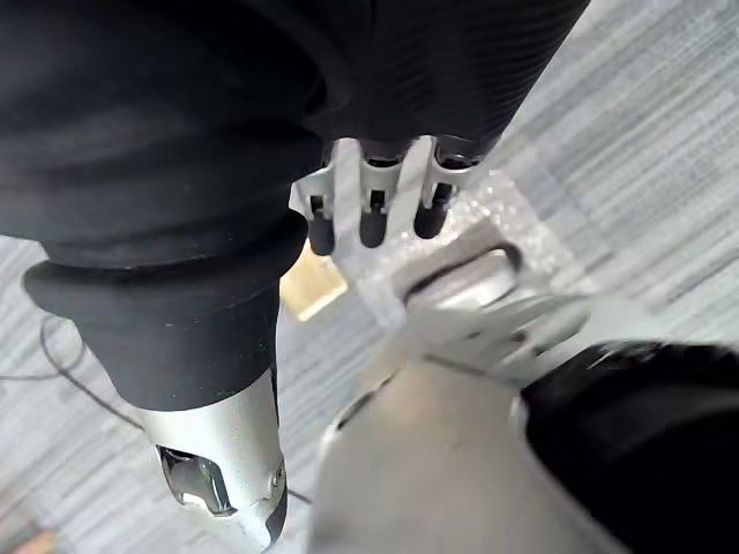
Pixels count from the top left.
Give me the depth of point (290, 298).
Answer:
609 millimeters
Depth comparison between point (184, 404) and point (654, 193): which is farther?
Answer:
point (654, 193)
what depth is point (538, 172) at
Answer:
527 millimeters
